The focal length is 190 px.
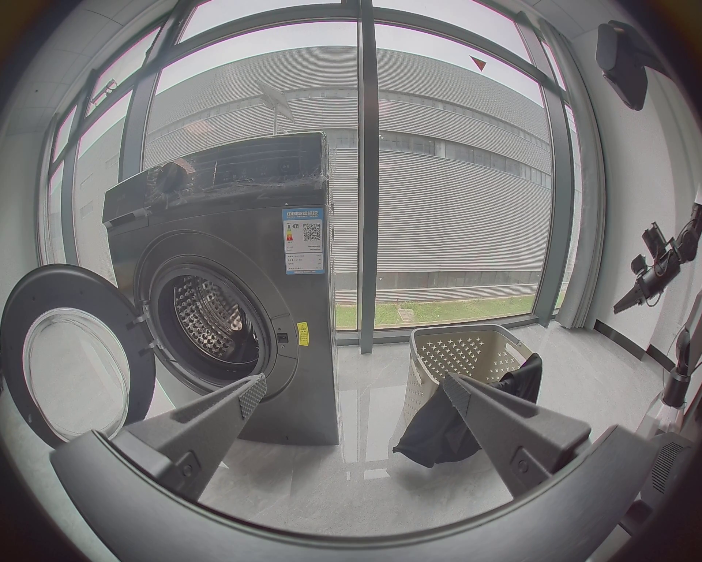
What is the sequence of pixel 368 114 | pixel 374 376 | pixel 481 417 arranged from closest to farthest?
pixel 481 417
pixel 368 114
pixel 374 376

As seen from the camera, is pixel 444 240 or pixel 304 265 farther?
pixel 444 240

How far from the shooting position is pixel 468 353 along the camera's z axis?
629 millimetres

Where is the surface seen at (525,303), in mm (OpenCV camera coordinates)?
(1397, 182, 1185)

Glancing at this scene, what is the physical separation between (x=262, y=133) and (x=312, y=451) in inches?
52.64

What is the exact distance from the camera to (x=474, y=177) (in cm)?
85.0

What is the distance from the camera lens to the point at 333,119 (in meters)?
0.74

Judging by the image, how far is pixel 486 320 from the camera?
1164 millimetres

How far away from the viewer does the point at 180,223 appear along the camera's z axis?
10.87 inches

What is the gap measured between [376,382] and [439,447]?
0.48m

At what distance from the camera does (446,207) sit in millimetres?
910

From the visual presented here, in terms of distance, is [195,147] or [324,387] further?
[195,147]

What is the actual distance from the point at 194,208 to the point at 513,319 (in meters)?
1.83

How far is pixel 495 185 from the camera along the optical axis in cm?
86.9

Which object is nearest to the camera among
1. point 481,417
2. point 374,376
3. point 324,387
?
point 481,417

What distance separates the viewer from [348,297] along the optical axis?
40.31 inches

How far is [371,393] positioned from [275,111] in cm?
138.0

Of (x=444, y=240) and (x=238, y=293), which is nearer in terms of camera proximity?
(x=238, y=293)

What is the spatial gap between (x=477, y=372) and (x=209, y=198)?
991 millimetres

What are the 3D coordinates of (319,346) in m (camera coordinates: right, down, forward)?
(-0.063, 0.133, 0.371)

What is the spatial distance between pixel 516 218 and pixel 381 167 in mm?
950

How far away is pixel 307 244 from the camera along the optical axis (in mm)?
308

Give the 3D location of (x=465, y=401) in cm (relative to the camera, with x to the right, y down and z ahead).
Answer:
(5.6, 5.9, 7.5)
